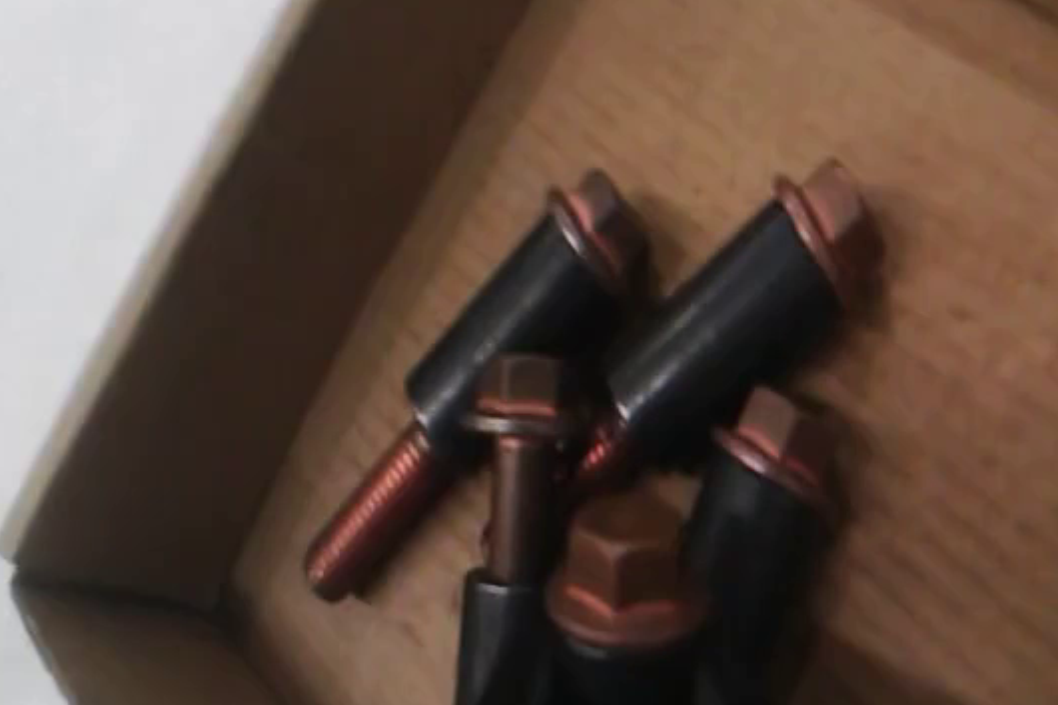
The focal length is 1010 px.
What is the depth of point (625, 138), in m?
0.176
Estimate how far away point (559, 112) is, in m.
0.182
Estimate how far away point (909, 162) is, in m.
0.157
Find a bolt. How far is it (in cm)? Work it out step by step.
Pixel: (553, 300)
Opposite edges: (320, 596), (626, 204)
Apparent size = √((626 − 320)² + (596 − 204)²) = 497 px
True size ≈ 8.7 cm
Distance = focal length × true size ÷ apparent size = 1010 × 8.7 ÷ 497 = 17.7 cm
